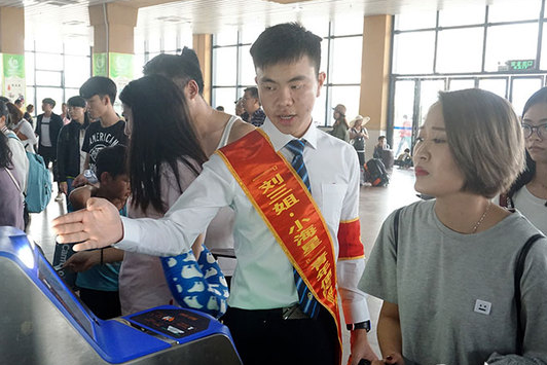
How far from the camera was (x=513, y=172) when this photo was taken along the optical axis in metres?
1.12

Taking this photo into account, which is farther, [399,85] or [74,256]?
[399,85]

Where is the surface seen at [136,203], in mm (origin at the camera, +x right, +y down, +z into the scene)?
(-391, 59, 1537)

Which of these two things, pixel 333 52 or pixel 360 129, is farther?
pixel 333 52

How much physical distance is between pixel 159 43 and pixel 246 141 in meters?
17.7

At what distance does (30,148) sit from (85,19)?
8.98 m

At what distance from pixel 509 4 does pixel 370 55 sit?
315 cm

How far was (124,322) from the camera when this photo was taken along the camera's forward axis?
41.4 inches

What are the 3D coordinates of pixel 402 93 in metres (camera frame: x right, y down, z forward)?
(3.07, -2.13, 12.91)

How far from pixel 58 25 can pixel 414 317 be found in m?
15.0

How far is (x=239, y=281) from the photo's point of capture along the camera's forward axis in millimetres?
1352

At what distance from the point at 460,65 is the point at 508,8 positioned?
1469 mm

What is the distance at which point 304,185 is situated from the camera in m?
1.41

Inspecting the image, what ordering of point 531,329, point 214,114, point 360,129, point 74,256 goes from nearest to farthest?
point 531,329
point 74,256
point 214,114
point 360,129

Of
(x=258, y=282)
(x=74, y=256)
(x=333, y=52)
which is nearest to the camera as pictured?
(x=258, y=282)

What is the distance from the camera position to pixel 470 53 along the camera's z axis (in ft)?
39.2

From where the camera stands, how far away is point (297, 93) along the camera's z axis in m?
1.42

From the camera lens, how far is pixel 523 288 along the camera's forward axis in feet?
3.41

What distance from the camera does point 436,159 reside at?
114cm

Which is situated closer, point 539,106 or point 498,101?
point 498,101

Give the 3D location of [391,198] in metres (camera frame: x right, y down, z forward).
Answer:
(1.81, 0.25, 8.30)

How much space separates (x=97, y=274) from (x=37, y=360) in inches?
43.0

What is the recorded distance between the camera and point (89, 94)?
11.7ft
